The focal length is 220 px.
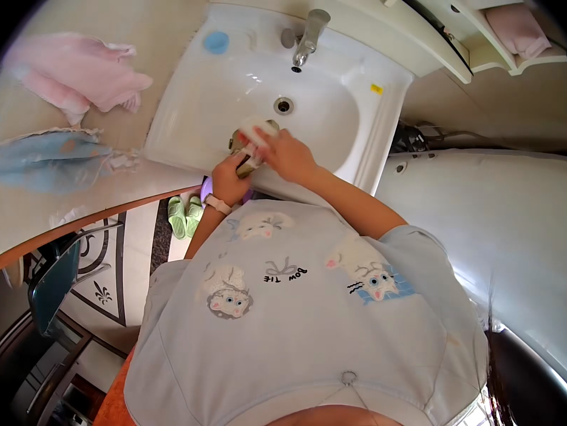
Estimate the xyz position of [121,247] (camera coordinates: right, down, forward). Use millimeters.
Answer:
(-1256, 238, 1313)

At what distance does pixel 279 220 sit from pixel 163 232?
127.9cm

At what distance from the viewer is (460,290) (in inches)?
6.82

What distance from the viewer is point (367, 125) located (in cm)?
52.3

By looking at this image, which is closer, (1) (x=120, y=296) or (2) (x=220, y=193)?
(2) (x=220, y=193)

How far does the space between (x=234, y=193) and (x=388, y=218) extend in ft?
0.914

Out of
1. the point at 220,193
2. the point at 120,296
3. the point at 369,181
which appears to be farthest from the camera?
the point at 120,296

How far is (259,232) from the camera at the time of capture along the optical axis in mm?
292

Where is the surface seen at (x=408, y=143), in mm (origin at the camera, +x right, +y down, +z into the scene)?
(476, -276, 707)

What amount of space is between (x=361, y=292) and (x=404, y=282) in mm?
60

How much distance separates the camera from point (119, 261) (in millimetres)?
1334

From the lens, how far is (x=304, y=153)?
1.261 ft

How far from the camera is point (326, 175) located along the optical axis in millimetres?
373

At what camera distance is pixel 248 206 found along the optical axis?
41.4 centimetres

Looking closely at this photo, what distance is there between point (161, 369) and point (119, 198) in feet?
1.561

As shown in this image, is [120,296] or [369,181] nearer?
[369,181]

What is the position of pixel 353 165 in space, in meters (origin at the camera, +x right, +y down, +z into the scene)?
(0.183, -0.126, 0.546)

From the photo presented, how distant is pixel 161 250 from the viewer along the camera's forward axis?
1329 mm

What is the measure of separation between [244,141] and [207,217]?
0.167m

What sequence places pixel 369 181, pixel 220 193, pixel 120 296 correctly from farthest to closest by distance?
pixel 120 296, pixel 369 181, pixel 220 193

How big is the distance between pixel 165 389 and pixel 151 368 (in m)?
0.028

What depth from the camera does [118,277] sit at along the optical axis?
135.1 centimetres
